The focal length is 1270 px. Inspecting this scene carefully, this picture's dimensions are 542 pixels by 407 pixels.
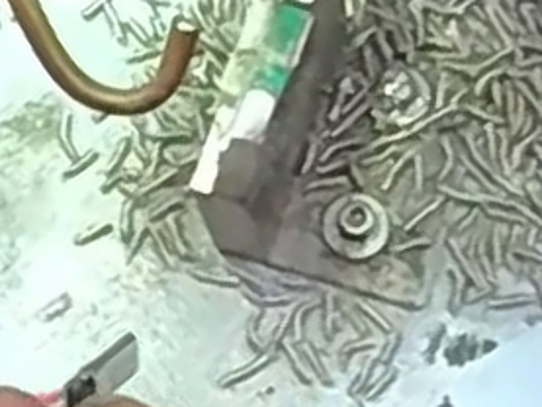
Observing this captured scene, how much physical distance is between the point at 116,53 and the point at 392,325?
0.256 feet

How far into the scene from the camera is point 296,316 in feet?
0.772

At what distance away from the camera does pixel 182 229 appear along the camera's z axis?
0.242 m

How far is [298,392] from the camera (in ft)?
0.761

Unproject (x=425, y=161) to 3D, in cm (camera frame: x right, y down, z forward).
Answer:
(2.9, -0.8, 24.0)

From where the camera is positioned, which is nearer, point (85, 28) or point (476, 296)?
point (476, 296)

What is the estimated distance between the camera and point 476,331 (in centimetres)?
23.2

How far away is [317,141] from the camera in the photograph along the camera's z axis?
0.242 meters

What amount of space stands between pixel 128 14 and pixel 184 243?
5.1 centimetres

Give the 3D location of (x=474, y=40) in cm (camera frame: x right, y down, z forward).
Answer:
(4.0, -3.2, 24.7)

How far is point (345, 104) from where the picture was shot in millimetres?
244

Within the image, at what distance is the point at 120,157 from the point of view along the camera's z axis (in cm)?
24.8

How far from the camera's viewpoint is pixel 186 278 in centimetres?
24.0

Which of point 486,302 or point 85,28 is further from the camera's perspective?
point 85,28

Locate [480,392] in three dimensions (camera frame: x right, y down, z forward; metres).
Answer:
(0.038, 0.034, 0.229)

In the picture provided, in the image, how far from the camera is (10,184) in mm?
249

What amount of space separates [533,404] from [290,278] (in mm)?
50

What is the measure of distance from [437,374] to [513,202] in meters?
0.036

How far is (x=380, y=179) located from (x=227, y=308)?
1.48 inches

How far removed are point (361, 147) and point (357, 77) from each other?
0.014 metres
